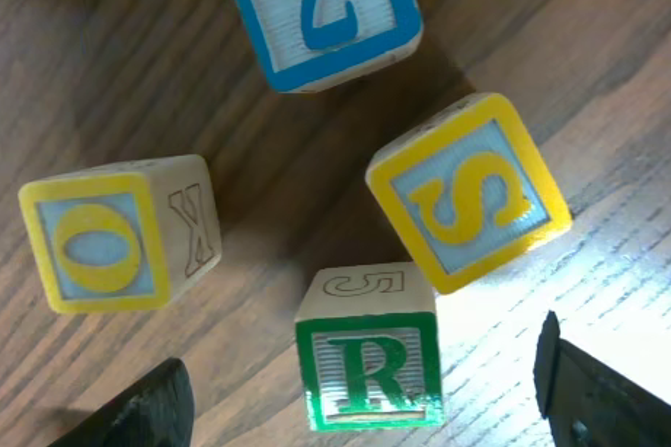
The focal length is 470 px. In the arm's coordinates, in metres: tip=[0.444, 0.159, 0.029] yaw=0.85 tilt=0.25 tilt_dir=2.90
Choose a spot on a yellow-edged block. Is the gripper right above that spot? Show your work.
Yellow-edged block: pixel (462, 184)
Going straight down, the gripper lands at: (357, 380)
Offset right in the picture ≈ 0.020 m
Offset up in the picture ≈ 0.043 m
Picture right, in the arm's axes = (cos(yaw), sin(yaw)) = (cos(0.85), sin(0.85)) = (0.660, 0.751)
Picture up, in the arm's axes = (-sin(yaw), cos(yaw)) = (-0.751, 0.660)
Move = offset right × picture right + offset up × picture up = 0.020 × (0.660, 0.751) + 0.043 × (-0.751, 0.660) = (-0.019, 0.043) m
Target = tip + move = (0.444, 0.159) + (-0.019, 0.043) = (0.425, 0.202) m
Distance to move = √((-0.019)² + 0.043²) = 0.047 m
Lined up (within 0.02 m)? 0.047 ≥ 0.02, so no
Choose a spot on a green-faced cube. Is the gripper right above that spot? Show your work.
Green-faced cube: pixel (367, 316)
Going straight down, the gripper lands at: (357, 380)
Offset right in the picture ≈ 0.002 m
Offset up in the picture ≈ 0.015 m
Picture right, in the arm's axes = (cos(yaw), sin(yaw)) = (cos(0.85), sin(0.85)) = (0.660, 0.751)
Picture up, in the arm's axes = (-sin(yaw), cos(yaw)) = (-0.751, 0.660)
Move = offset right × picture right + offset up × picture up = 0.002 × (0.660, 0.751) + 0.015 × (-0.751, 0.660) = (-0.010, 0.011) m
Target = tip + move = (0.444, 0.159) + (-0.010, 0.011) = (0.434, 0.170) m
Distance to move = √((-0.010)² + 0.011²) = 0.015 m
Lined up (within 0.02 m)? 0.015 < 0.02, so yes
